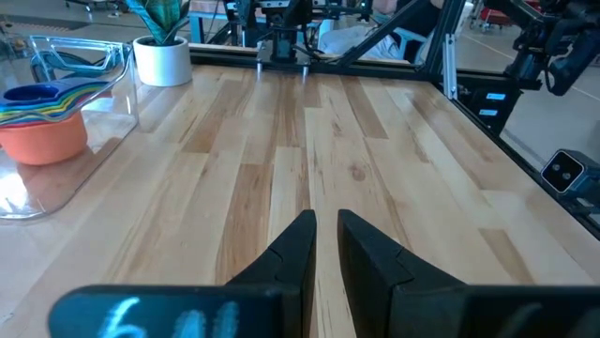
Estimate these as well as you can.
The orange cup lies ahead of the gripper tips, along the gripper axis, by 0.229m.
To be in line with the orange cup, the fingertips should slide 0.304m to the left.
